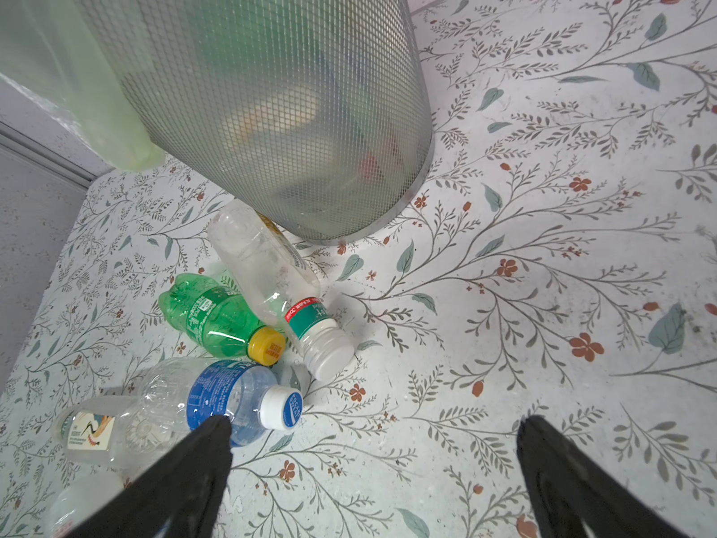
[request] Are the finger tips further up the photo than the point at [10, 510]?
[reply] Yes.
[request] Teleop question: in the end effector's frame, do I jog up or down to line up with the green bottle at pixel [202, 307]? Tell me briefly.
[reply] Move down.
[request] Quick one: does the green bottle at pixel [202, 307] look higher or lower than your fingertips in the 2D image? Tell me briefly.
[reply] The green bottle at pixel [202, 307] is higher in the 2D image.
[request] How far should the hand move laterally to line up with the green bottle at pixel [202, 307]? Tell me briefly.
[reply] Something like 16.7 cm left.
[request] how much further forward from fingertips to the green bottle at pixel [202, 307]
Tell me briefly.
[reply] 18.2 cm from the fingertips.
